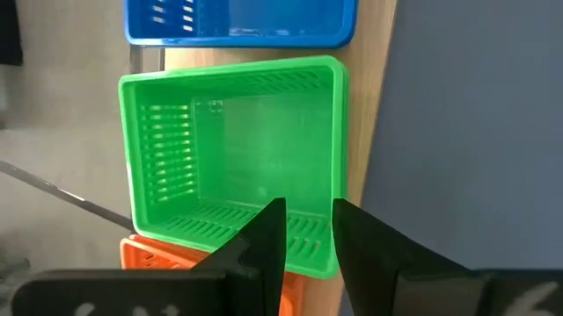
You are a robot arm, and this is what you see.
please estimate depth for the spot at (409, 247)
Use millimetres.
67 millimetres

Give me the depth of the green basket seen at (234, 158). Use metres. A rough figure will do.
0.29 metres

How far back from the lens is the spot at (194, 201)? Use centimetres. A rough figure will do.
30 centimetres

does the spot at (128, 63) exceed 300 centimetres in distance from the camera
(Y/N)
N

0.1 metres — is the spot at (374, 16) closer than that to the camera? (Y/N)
N

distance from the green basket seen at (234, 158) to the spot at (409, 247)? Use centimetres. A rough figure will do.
24 centimetres

